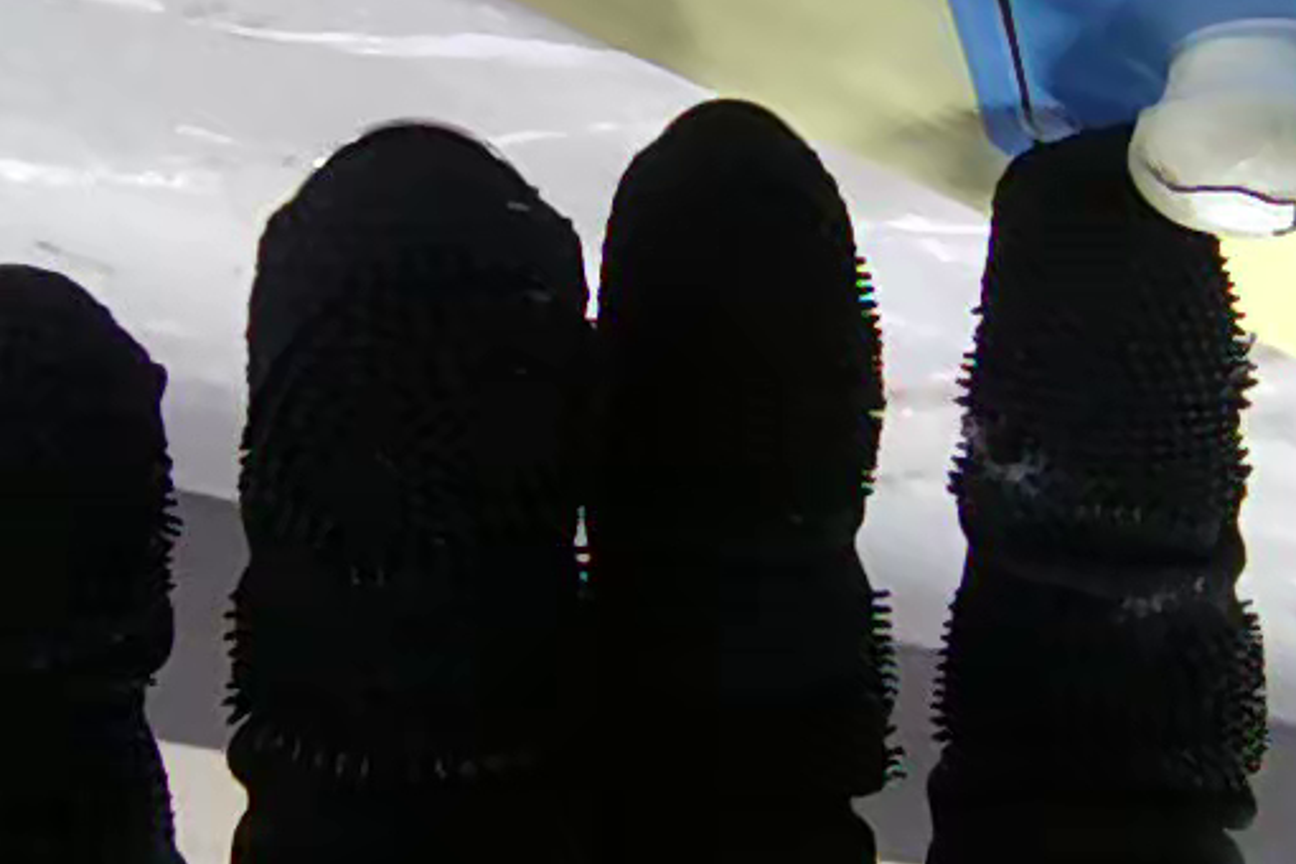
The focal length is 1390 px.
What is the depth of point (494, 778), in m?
0.080
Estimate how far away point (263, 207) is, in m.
0.160
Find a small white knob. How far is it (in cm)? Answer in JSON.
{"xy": [1243, 148], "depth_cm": 8.7}
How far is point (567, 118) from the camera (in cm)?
12.7
